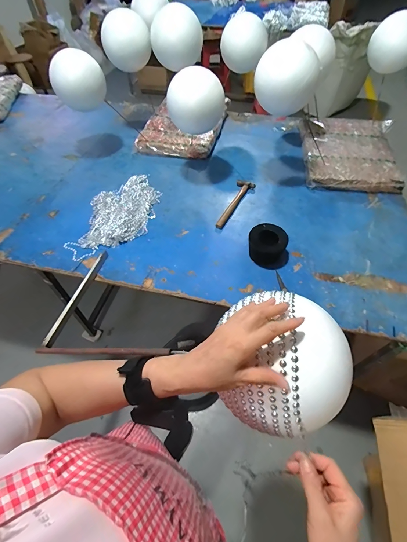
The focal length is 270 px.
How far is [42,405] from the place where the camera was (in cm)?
31.7

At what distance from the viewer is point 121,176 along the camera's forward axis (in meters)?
1.173

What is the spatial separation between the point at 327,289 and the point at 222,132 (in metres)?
1.025

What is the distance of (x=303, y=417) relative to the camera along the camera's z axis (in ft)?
1.035

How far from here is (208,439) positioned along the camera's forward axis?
1216mm

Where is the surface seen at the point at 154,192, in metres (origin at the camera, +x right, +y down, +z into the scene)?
(-0.200, -0.319, 1.101)

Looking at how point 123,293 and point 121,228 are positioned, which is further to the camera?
point 123,293

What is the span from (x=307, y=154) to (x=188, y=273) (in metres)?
0.810

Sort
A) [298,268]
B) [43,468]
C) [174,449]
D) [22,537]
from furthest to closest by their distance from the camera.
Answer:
[174,449], [298,268], [43,468], [22,537]

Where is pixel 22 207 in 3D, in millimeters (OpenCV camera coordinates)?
(-751, -263, 1121)

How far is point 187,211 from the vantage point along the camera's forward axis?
103.9 cm

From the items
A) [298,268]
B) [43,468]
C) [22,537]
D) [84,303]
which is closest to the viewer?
[22,537]

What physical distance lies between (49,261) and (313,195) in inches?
39.43

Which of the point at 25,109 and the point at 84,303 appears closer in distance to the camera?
the point at 84,303

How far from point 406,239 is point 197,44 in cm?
110.3

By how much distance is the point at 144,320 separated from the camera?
5.347 feet

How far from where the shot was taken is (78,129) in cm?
147.9

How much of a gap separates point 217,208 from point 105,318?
0.954 m

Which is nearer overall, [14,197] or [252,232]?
[252,232]

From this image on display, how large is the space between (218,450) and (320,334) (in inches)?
44.24

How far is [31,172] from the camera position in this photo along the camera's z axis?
127.0 centimetres

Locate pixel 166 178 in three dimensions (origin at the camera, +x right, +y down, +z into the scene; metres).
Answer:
(-0.162, -0.402, 1.176)

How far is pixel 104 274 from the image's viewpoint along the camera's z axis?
2.813ft
